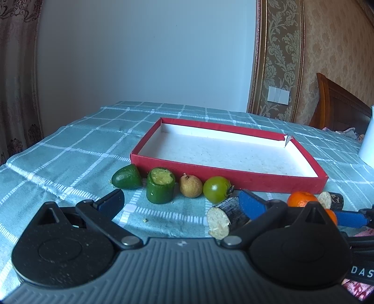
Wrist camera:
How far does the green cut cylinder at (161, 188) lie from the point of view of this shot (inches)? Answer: Close to 7.4 in.
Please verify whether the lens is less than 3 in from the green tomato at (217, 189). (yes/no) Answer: no
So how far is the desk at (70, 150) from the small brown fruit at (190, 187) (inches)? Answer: Looks like 9.5 in.
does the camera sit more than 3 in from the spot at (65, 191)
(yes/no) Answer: yes
